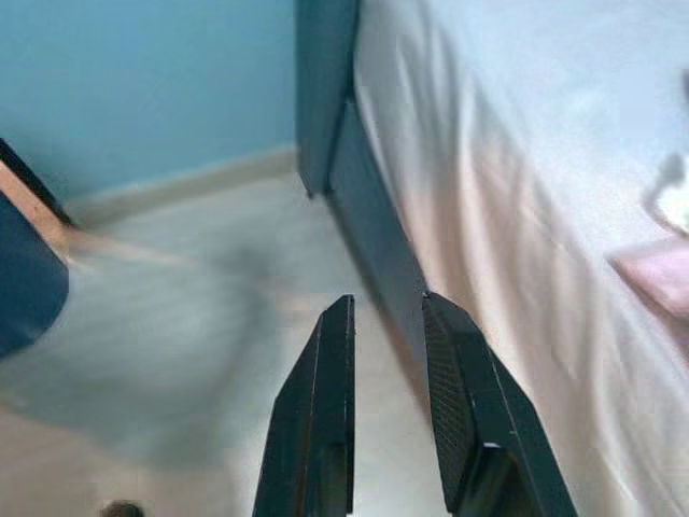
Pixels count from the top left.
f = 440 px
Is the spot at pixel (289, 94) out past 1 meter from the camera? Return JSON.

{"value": false}

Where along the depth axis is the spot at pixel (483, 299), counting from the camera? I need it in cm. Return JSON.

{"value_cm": 38.3}

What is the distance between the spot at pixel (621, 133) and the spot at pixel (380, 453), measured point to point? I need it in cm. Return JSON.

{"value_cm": 57.9}

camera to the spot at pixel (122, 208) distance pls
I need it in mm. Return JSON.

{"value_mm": 795}

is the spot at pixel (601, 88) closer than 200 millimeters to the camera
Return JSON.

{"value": false}

